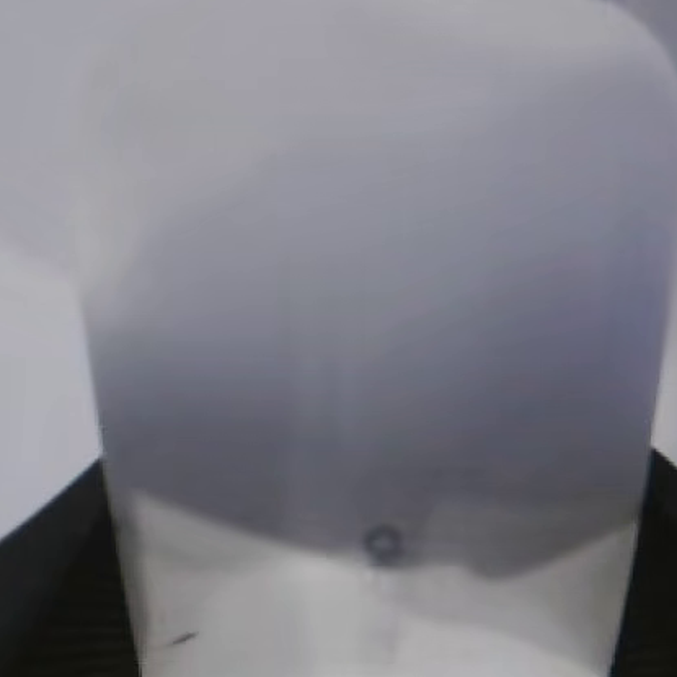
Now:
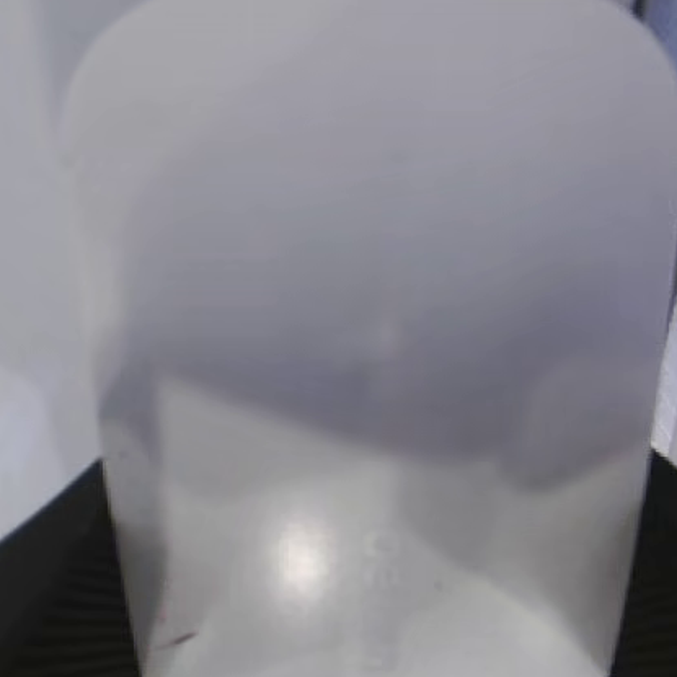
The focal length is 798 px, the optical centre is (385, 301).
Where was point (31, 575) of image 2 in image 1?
on the gripper
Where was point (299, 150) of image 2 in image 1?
out of view
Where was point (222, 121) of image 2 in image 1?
out of view
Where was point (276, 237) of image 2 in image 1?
out of view
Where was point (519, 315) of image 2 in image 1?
out of view
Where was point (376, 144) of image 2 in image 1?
out of view
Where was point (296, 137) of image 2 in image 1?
out of view
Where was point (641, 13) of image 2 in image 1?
out of view
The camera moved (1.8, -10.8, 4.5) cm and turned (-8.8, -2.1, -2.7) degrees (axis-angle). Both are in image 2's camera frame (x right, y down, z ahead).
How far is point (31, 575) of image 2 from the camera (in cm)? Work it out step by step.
In image 1: it moves with the camera, so can't triangulate
Estimated depth ≈ 7.9 cm
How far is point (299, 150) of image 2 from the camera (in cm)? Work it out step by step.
In image 1: out of view, so can't triangulate
Estimated depth ≈ 8.1 cm
